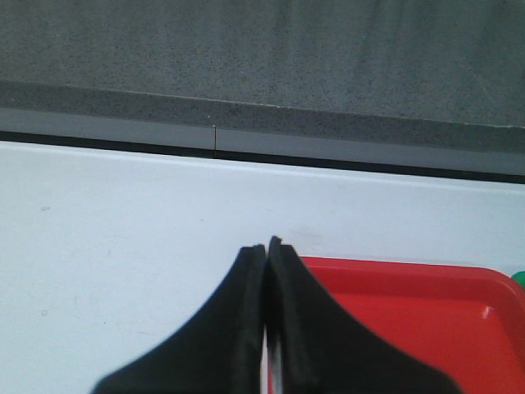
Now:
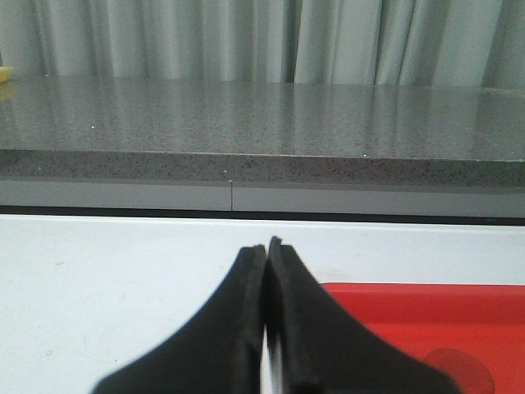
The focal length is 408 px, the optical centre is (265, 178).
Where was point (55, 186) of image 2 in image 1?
[31, 117]
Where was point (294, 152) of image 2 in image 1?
[281, 101]
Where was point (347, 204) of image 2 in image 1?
[330, 152]
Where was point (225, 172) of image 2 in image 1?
[208, 117]
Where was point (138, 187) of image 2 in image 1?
[119, 123]
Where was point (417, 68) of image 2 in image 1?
out of view
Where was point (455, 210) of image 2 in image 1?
[434, 163]
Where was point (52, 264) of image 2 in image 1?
[37, 209]
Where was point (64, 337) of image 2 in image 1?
[56, 296]
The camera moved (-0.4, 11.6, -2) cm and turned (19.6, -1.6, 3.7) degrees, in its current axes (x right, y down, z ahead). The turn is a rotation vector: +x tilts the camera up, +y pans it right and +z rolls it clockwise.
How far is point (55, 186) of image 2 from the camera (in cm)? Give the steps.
Match in image 1: (31, 117)
Lens distortion: small
Corrected for the turn = (31, 117) rotated by (-19.6, 1.6, -3.7) degrees = (44, 273)
Shift in y = 273 - 186 = 87 px
Pixels from centre = 273 - 178 = 95 px
Depth = (focal length * move down - pixels from centre * move ahead) / shift = (408 * 11.6 - 95 * (-2)) / 87 = (4732.8 - (-190)) / 87 = 4922.8 / 87 = 56.6 cm
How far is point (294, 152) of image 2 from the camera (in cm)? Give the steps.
Match in image 1: (281, 101)
Lens distortion: small
Corrected for the turn = (281, 101) rotated by (-19.6, 1.6, -3.7) degrees = (292, 241)
Shift in y = 241 - 152 = 89 px
Pixels from centre = 241 - 178 = 63 px
Depth = (focal length * move down - pixels from centre * move ahead) / shift = (408 * 11.6 - 63 * (-2)) / 89 = (4732.8 - (-126)) / 89 = 4858.8 / 89 = 54.6 cm
